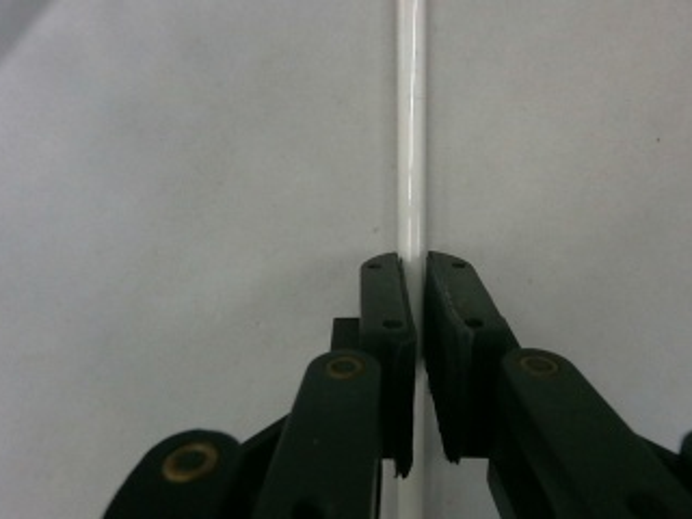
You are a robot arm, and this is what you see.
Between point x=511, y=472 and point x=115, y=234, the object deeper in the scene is point x=115, y=234.
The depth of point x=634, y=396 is 11cm.
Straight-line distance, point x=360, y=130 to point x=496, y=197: 4cm.
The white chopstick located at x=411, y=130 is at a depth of 11cm.
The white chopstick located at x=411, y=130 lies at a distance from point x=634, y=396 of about 8cm.
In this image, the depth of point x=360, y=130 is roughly 11cm.
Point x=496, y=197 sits 11cm from the camera.
